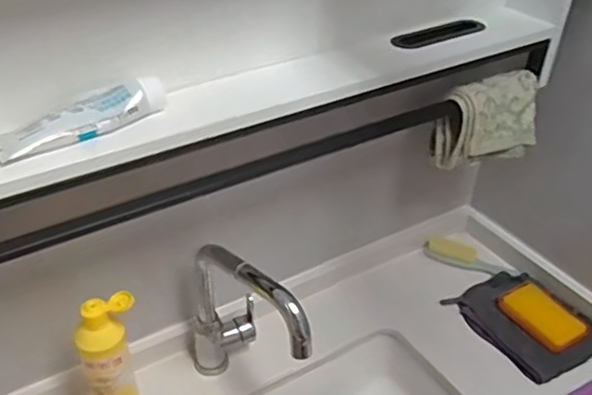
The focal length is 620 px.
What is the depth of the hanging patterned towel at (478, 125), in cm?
81.3
